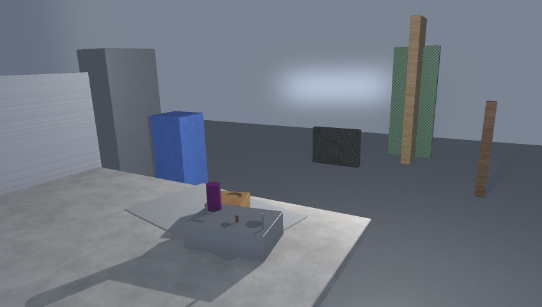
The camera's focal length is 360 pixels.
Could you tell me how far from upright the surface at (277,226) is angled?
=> 0 degrees
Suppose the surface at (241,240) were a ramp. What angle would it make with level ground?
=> 90 degrees
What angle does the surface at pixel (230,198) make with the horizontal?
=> 5 degrees
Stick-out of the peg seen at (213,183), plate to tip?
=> 6.7 cm
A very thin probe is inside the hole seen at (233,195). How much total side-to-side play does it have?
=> 4.9 cm
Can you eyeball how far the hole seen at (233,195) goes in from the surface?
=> 0.4 cm
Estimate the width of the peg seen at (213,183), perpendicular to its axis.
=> 3.6 cm
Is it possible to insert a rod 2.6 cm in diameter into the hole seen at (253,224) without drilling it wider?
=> Yes
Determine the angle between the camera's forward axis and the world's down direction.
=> 76 degrees
